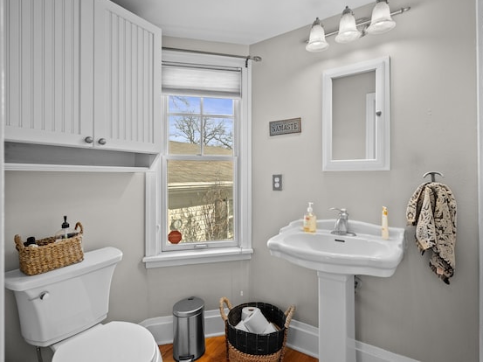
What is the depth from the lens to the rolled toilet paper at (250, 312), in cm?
205.3
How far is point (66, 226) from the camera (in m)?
1.55
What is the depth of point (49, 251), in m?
1.41
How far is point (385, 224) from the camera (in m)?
1.66
